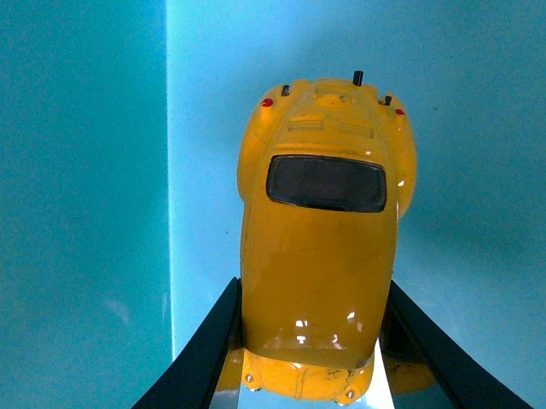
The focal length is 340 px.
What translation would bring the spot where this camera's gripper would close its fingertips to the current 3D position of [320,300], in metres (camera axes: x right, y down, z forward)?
(0.002, -0.001, -0.027)

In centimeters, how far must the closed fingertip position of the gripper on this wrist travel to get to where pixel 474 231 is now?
7.4

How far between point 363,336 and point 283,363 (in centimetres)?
2.0

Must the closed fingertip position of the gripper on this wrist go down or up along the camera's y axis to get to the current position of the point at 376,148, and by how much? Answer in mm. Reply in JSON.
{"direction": "up", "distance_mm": 35}

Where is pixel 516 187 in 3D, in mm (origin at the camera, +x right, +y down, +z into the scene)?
(89, -8, 123)

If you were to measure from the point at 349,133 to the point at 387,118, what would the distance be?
1.6 cm

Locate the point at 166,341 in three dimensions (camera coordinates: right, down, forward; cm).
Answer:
(-5.3, 6.6, 17.0)

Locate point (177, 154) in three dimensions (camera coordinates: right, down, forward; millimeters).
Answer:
(-45, -26, 161)

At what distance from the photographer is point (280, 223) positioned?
0.244 ft

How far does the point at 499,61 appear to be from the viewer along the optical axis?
122 mm

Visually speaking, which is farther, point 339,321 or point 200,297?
point 200,297

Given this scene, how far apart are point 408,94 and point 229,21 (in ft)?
0.27

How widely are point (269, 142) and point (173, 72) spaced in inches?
3.85

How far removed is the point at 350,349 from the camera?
0.251ft

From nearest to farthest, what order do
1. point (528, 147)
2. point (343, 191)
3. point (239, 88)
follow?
1. point (343, 191)
2. point (528, 147)
3. point (239, 88)

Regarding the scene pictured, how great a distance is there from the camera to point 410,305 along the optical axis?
7.9 centimetres

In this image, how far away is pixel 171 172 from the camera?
163mm

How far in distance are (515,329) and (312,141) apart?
0.12 metres

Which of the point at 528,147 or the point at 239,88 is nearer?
the point at 528,147

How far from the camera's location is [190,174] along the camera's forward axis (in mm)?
160

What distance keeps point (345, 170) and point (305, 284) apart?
0.086 feet

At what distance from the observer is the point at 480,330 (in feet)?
0.43

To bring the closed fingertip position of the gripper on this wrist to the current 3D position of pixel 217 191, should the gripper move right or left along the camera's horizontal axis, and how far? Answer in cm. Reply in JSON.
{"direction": "left", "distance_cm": 3.4}

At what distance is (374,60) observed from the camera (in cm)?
13.3

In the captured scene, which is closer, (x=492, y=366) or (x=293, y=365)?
(x=293, y=365)

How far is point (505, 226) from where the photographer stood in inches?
4.94

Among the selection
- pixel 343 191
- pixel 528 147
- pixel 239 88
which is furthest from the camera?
pixel 239 88
